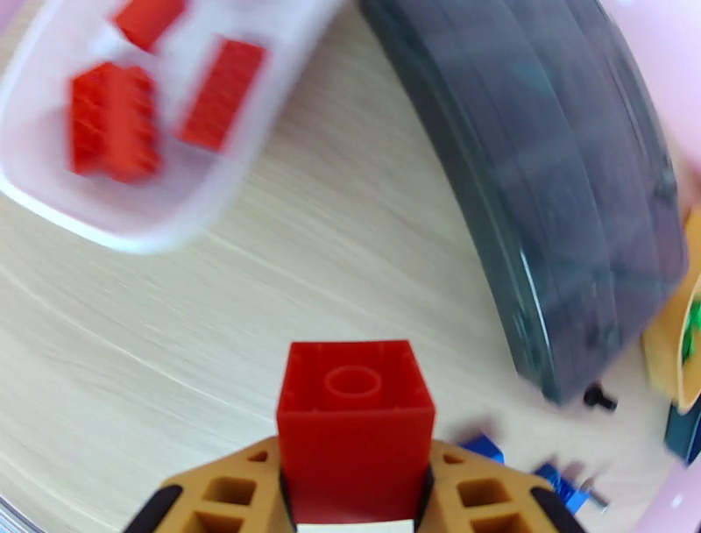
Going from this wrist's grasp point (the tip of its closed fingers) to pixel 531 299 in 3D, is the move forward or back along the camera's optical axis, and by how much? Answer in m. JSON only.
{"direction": "forward", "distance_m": 0.089}

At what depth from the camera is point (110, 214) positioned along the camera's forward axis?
0.594 feet

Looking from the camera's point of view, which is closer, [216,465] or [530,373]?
[216,465]

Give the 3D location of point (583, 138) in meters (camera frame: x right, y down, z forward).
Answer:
(0.137, -0.081, 0.174)

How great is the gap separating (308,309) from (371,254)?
4.9cm

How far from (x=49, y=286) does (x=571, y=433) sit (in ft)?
1.456

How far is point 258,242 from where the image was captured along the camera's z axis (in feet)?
0.664

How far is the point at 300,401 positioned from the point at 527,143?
16.8cm

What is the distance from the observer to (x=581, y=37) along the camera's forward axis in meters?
0.168

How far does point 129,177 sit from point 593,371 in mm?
298

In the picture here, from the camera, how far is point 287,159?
0.200 metres

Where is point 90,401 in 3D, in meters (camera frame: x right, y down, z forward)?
(-0.180, 0.087, 0.189)

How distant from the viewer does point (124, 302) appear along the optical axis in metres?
0.189

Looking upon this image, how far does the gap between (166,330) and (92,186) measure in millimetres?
101

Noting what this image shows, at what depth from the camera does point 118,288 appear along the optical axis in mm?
187

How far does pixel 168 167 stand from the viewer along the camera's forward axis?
0.184m

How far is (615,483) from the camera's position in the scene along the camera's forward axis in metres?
0.320

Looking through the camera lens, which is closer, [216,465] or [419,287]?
[216,465]

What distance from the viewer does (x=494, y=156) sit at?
0.537 ft

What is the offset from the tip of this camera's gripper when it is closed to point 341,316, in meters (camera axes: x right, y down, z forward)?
(-0.009, -0.024, 0.127)

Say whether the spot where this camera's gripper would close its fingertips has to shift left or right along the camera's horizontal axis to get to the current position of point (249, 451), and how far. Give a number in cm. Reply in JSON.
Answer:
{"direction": "left", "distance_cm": 2.7}

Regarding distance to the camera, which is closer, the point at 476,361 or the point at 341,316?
the point at 341,316

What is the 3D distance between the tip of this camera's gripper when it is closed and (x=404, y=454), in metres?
0.027

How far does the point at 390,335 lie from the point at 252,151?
137mm

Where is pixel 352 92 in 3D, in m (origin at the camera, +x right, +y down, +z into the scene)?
(0.000, -0.109, 0.202)
